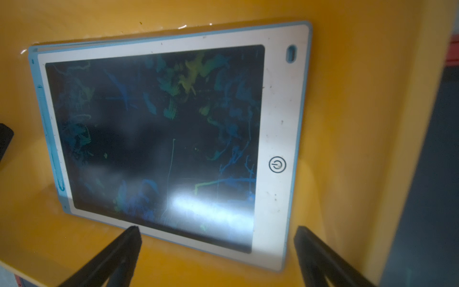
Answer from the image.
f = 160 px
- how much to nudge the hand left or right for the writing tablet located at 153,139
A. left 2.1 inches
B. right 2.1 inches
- A
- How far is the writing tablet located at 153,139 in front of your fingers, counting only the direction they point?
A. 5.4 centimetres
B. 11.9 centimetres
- A
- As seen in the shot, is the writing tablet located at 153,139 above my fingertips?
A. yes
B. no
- A
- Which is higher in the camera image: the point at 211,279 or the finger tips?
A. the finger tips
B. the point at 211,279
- A
